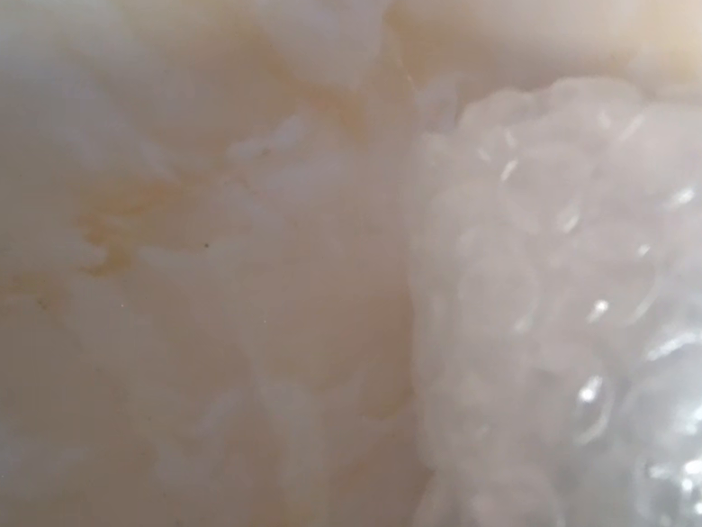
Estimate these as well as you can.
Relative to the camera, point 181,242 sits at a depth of 0.099 m.
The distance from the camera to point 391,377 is 0.109 m.
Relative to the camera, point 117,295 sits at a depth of 0.097 m.
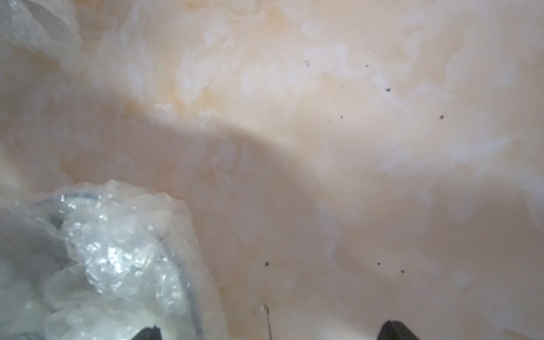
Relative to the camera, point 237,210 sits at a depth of 0.154 m.
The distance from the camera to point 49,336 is 0.107 m.
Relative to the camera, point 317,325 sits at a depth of 0.133 m.
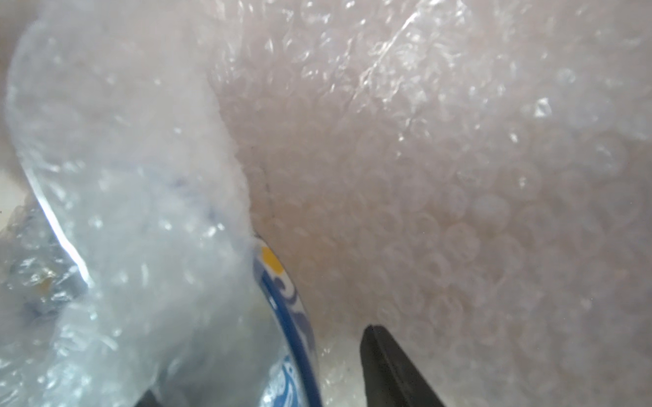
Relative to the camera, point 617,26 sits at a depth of 0.092 m.
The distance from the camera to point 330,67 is 0.117 m.
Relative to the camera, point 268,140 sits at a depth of 0.129 m.
